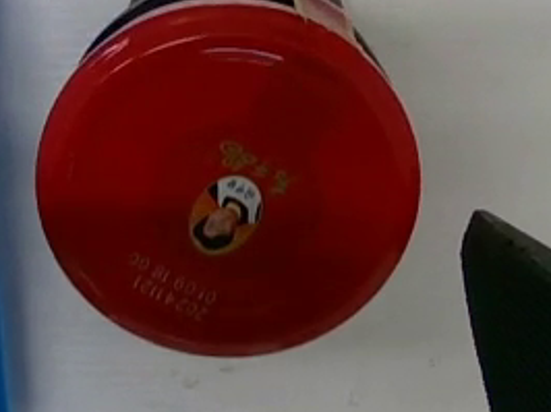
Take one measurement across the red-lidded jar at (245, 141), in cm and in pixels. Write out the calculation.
Physical size ≈ 6.3 cm
Edges: (55, 251), (378, 65)
Size in pixels = √((378 − 55)² + (251 − 65)²) = 373 px
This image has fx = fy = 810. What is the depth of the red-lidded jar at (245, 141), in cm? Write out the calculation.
Depth = focal length × physical size ÷ size in pixels = 810 × 6.3 ÷ 373 = 13.7 cm
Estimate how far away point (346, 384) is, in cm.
31.0
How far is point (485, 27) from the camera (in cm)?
26.3
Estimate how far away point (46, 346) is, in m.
0.303
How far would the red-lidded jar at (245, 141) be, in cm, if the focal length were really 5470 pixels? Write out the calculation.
Depth = focal length × physical size ÷ size in pixels = 5470 × 6.3 ÷ 373 = 92.4 cm
